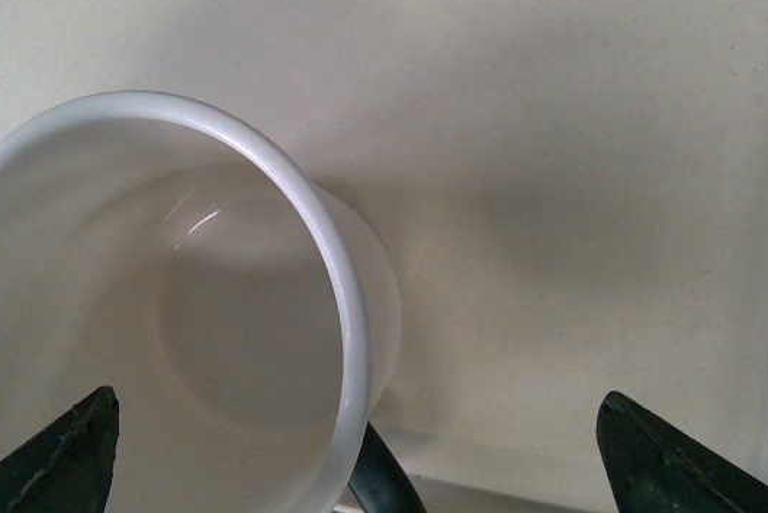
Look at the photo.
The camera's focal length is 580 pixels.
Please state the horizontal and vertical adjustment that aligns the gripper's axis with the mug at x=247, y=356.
left 2.9 cm, then down 4.8 cm
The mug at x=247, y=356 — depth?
19.0 cm
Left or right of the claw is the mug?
left
